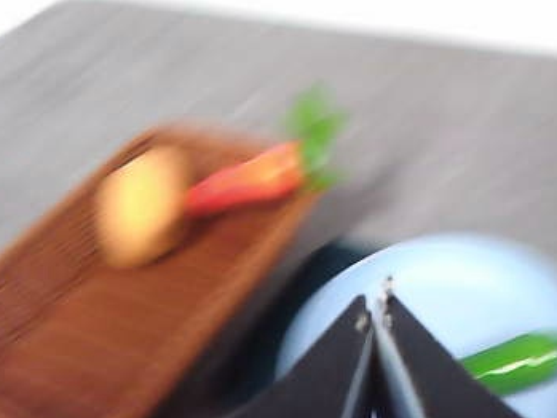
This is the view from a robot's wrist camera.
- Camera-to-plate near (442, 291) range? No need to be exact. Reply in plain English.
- Close to 20 inches.
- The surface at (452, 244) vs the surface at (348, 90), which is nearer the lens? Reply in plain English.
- It's the surface at (452, 244).
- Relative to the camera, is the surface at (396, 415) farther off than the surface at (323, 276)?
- no
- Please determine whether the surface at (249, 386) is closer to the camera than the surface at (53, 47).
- yes
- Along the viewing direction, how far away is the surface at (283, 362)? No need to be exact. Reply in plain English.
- Roughly 20 inches from the viewpoint.
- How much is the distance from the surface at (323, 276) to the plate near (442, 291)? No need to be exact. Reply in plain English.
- 4 inches
